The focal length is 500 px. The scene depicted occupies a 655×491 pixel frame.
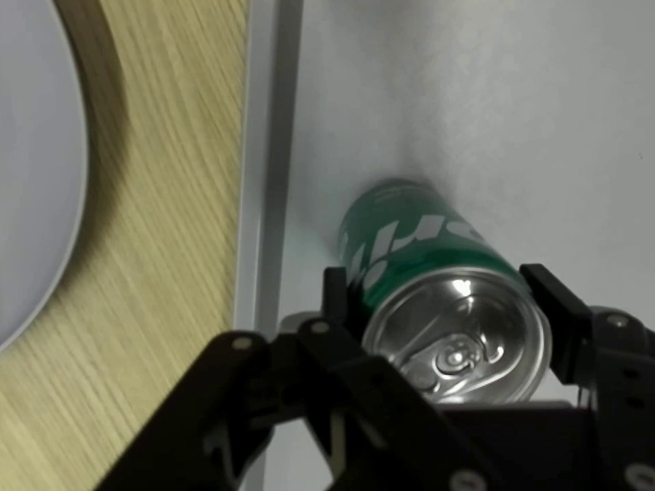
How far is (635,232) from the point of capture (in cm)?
24.5

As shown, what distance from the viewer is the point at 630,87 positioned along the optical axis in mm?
223

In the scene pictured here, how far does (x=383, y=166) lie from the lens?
229mm

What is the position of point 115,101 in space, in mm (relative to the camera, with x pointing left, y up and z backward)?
(90, 62, -216)

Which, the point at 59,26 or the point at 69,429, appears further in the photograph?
the point at 69,429

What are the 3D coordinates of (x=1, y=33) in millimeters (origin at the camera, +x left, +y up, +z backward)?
(129, 84, -202)

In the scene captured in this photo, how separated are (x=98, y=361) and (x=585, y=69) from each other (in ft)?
0.879

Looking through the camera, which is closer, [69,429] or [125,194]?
[125,194]

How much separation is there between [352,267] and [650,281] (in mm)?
181

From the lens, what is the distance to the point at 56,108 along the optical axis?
211 millimetres

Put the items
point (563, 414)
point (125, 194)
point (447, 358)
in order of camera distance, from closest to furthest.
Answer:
1. point (563, 414)
2. point (447, 358)
3. point (125, 194)

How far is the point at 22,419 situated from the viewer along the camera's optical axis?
0.257 m

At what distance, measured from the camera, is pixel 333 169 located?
0.229 m

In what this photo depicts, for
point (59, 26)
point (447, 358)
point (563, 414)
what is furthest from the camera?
point (59, 26)

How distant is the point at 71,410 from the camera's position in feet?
0.847

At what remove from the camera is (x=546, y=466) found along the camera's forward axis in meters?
0.083

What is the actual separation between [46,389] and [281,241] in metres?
0.141

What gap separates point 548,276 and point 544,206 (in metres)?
0.099

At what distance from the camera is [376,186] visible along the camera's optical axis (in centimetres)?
23.1

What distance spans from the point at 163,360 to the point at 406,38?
19.1 centimetres

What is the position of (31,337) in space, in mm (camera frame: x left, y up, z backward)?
(142, -44, -245)

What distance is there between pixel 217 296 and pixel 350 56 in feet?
0.418
